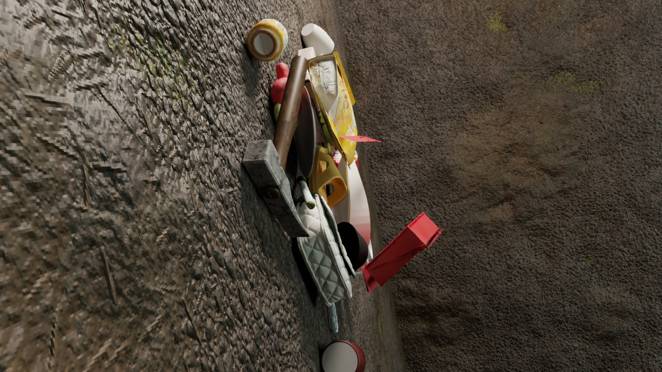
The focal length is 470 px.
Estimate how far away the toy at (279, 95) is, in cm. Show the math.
Edge pixels: (285, 64), (274, 118)
Physical span ≈ 10.3 cm
Span in pixels = √((285 − 274)² + (118 − 64)²) = 55 px
Distance from the camera = focal length × physical span ÷ span in pixels = 470 × 10.3 ÷ 55 = 88.0 cm
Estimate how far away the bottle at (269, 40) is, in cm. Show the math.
Edge pixels: (267, 18), (267, 61)
Physical span ≈ 7.3 cm
Span in pixels = 61 − 18 = 43 px
Distance from the camera = focal length × physical span ÷ span in pixels = 470 × 7.3 ÷ 43 = 79.8 cm
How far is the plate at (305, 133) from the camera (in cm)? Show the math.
Edge pixels: (305, 88), (305, 178)
Physical span ≈ 17.6 cm
Span in pixels = 178 − 88 = 90 px
Distance from the camera = focal length × physical span ÷ span in pixels = 470 × 17.6 ÷ 90 = 91.9 cm
